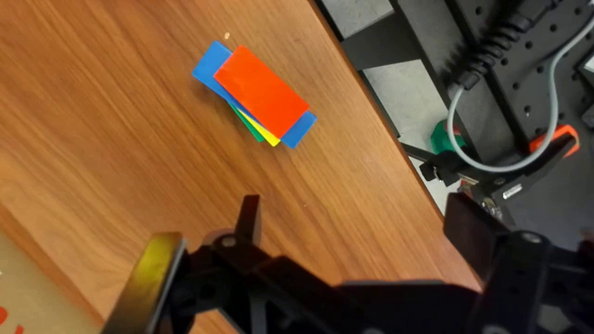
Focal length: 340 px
Estimate the camera's range to the spot at pixel column 255, row 188. Round it.
32 cm
What distance is the spot at pixel column 468, row 275 from the camera at? Round it.
36 cm
Compare the depth of the spot at pixel column 405, row 217 and the spot at pixel column 235, row 59; which is closer to the camera?
the spot at pixel column 235, row 59
Is the spot at pixel column 332, row 252 out past 50 cm from the camera? (yes/no)
no
camera to the spot at pixel column 154, row 246 distance pls
Round it.
11 cm
If I'm looking through this camera, how far away is the spot at pixel column 39, row 124? Round it.
29 cm
Say how far the spot at pixel column 235, row 59 is from the spot at pixel column 468, row 275. Round it.
32 cm
